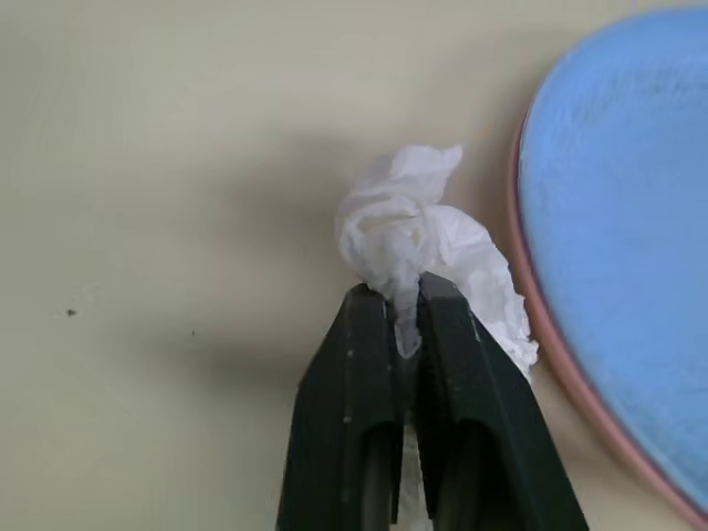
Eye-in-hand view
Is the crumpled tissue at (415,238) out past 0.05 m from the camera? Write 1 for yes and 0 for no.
1
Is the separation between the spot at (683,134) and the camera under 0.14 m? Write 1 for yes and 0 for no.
0
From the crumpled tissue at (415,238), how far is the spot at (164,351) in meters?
about 0.08 m
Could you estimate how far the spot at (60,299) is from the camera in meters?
about 0.12 m
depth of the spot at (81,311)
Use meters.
about 0.12 m
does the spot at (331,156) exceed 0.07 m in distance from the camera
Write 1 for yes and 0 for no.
1
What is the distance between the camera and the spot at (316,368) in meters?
about 0.07 m
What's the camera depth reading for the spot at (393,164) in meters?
about 0.10 m
